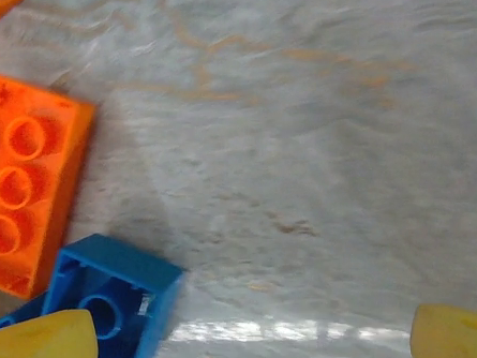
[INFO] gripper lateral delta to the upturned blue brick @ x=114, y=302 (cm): left by 4
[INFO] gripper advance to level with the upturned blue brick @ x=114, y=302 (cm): 2
